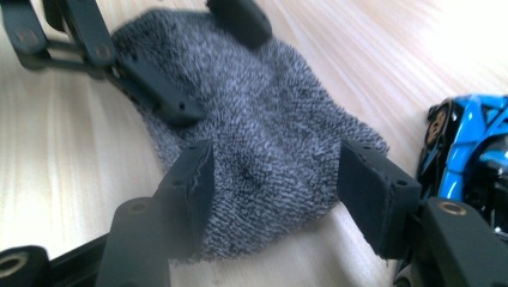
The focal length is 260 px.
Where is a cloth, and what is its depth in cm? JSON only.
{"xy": [264, 138], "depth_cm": 10.9}
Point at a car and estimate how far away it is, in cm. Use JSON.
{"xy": [467, 150], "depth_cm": 11.2}
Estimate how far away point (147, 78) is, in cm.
9.5
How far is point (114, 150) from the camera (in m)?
0.154
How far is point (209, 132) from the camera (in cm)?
11.7
